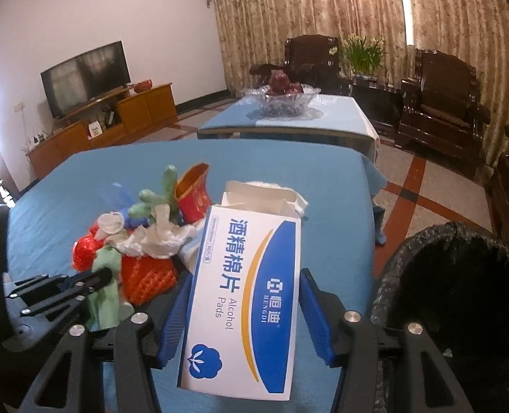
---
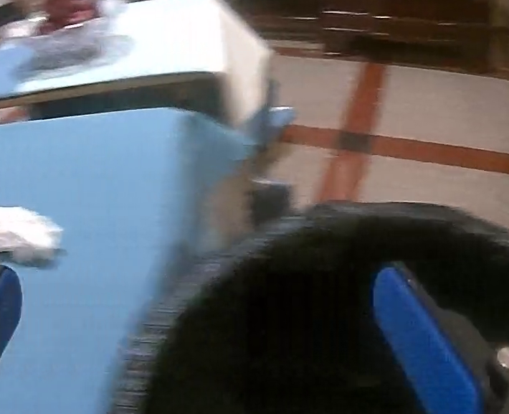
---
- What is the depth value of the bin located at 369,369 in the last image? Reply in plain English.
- In camera coordinates, the bin located at 369,369 in the last image has a depth of 409 millimeters.
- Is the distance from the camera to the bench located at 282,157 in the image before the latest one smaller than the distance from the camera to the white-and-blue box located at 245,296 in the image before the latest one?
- Nope.
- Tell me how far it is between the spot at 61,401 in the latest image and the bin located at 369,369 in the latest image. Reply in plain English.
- The Euclidean distance from the spot at 61,401 in the latest image to the bin located at 369,369 in the latest image measures 284 millimeters.
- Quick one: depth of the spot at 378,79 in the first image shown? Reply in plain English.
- The distance between the lens and the spot at 378,79 in the first image shown is 1811 millimeters.
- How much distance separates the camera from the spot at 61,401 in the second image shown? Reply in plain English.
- From where the picture was taken, the spot at 61,401 in the second image shown is about 265 millimeters away.
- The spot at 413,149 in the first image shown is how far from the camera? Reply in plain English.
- The picture puts the spot at 413,149 in the first image shown at a depth of 1577 millimeters.
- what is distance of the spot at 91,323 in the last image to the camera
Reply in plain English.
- From where the picture was taken, the spot at 91,323 in the last image is about 319 millimeters away.
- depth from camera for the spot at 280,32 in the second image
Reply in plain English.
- The spot at 280,32 in the second image is at a depth of 2176 millimeters.
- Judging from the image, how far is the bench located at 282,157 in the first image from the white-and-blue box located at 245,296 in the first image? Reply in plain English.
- The direct distance between the bench located at 282,157 in the first image and the white-and-blue box located at 245,296 in the first image works out to 412 millimeters.
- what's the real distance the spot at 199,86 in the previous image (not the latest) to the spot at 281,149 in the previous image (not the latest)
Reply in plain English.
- From the spot at 199,86 in the previous image (not the latest) to the spot at 281,149 in the previous image (not the latest) it is 3575 millimeters.
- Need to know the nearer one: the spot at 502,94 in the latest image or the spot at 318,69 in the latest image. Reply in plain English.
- Comparing the spot at 502,94 in the latest image and the spot at 318,69 in the latest image, the smaller distance from the camera belongs to the spot at 502,94 in the latest image.
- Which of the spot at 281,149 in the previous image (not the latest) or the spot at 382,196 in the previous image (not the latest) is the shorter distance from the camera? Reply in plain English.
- In the depth comparison of the spot at 281,149 in the previous image (not the latest) and the spot at 382,196 in the previous image (not the latest), the closer one is the spot at 281,149 in the previous image (not the latest).
